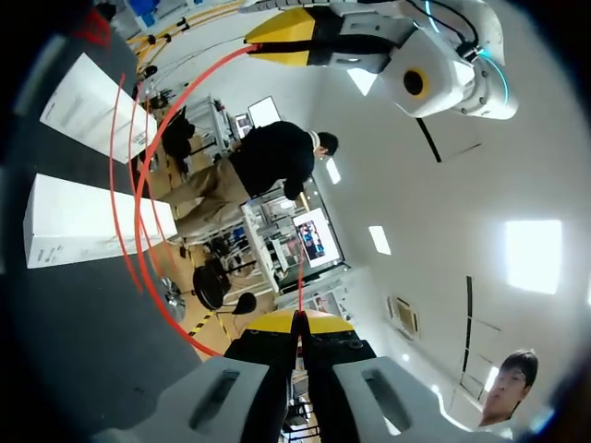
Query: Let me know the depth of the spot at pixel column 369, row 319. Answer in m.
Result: 4.38m
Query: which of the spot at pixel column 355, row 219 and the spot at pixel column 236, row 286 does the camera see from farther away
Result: the spot at pixel column 355, row 219
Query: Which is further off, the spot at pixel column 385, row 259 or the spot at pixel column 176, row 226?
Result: the spot at pixel column 385, row 259
